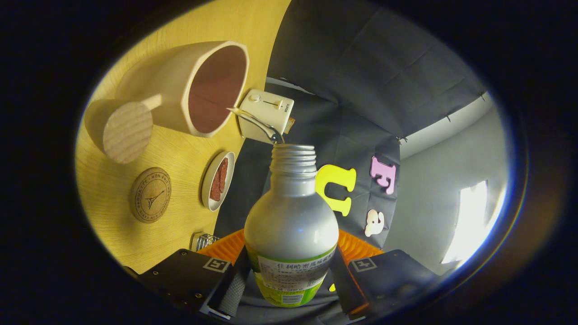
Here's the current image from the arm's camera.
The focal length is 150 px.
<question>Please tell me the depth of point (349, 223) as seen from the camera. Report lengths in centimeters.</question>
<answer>About 85.3 cm</answer>
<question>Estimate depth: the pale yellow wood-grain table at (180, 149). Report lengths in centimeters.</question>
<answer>About 19.6 cm</answer>
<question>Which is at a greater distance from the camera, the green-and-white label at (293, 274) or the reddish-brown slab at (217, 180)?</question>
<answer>The reddish-brown slab</answer>
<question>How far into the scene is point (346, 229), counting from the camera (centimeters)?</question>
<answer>About 83.7 cm</answer>
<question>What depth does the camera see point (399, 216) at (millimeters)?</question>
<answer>About 1788 mm</answer>
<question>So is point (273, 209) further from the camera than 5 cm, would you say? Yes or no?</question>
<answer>Yes</answer>
